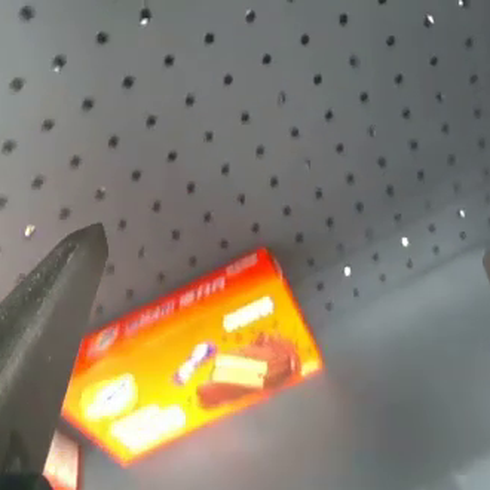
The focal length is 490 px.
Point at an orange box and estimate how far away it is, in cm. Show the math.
Location: (208, 349)
Opposite edges: (70, 420), (297, 306)
Size in the image = √((297 - 70)² + (420 - 306)²) = 254 px
Physical size ≈ 15.3 cm
Depth = focal length × physical size / size in the image = 490 × 15.3 / 254 = 29.5 cm
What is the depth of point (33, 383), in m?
0.085
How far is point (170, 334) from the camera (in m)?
0.284
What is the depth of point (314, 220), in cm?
31.2
